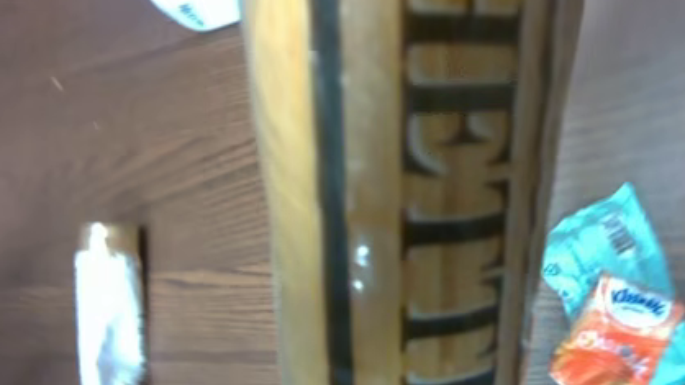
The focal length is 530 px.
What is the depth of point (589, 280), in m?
0.334
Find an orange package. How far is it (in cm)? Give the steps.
Location: (607, 357)
Endpoints: (576, 325), (655, 363)
Apparent size = √((655 − 576)² + (363 − 325)²) = 88 px
Physical size ≈ 4.7 cm
Distance from the camera = focal length × physical size ÷ apparent size = 530 × 4.7 ÷ 88 = 28.3 cm
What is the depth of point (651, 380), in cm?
31.8
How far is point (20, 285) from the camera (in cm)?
55.7
